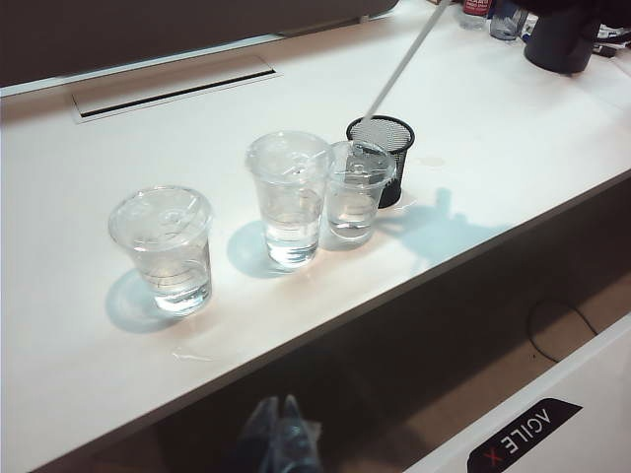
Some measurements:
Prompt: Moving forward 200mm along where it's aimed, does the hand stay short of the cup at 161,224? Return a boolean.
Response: true

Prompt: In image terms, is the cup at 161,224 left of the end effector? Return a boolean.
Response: true

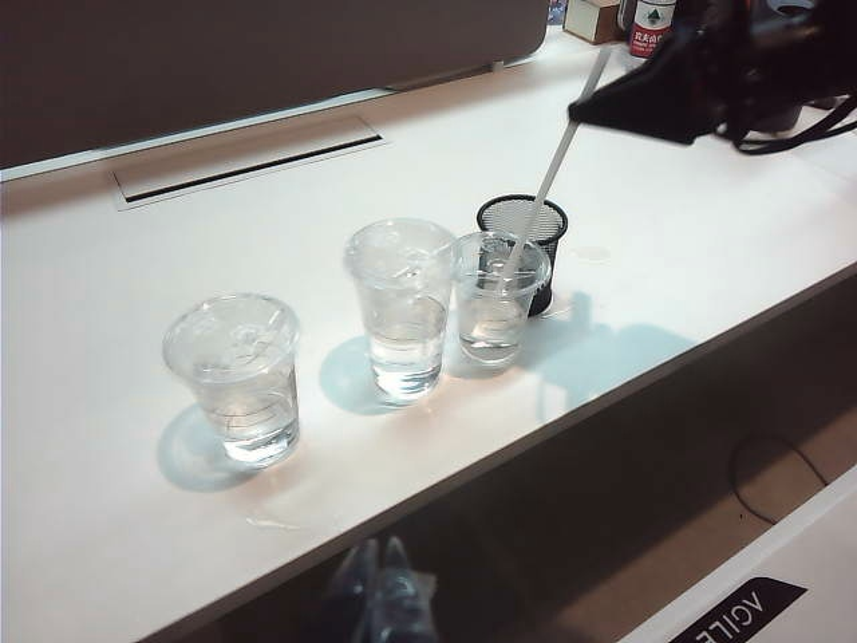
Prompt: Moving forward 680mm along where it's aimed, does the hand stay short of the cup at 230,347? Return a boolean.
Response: false

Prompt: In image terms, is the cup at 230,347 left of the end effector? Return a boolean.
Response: true

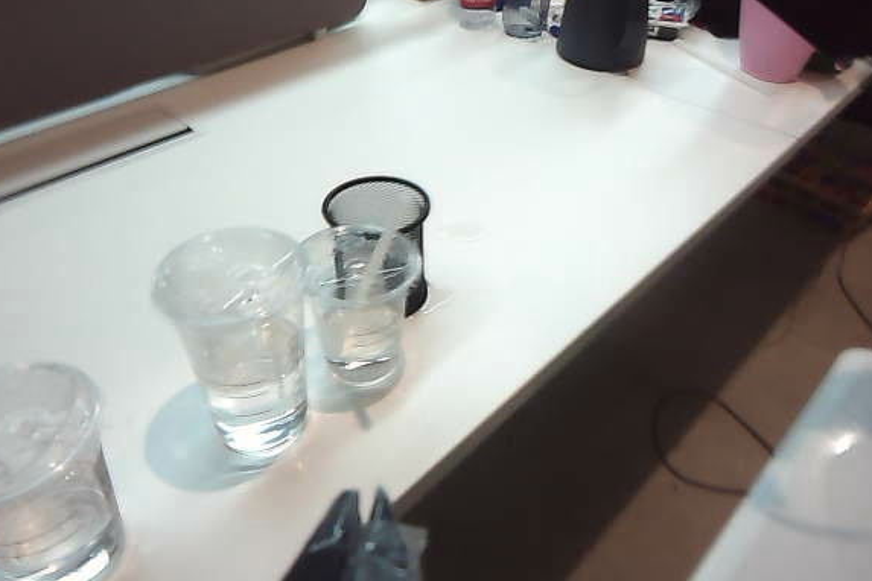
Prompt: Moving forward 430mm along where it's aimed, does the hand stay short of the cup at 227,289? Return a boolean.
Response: false

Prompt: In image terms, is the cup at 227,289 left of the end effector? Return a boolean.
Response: true

